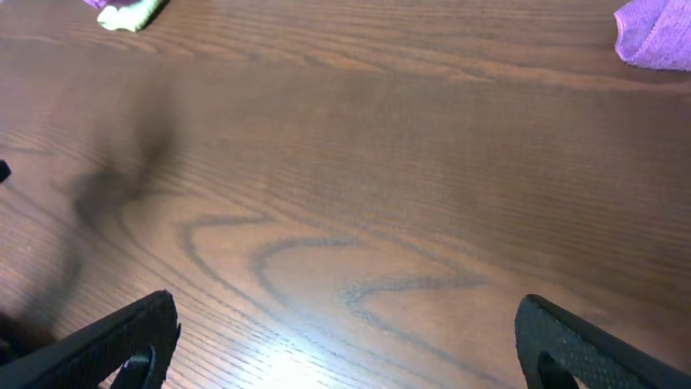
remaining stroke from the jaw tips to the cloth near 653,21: 23.0 cm.
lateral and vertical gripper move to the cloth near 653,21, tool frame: 23.9 cm right, 8.0 cm up.
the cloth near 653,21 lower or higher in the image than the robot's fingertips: Higher.
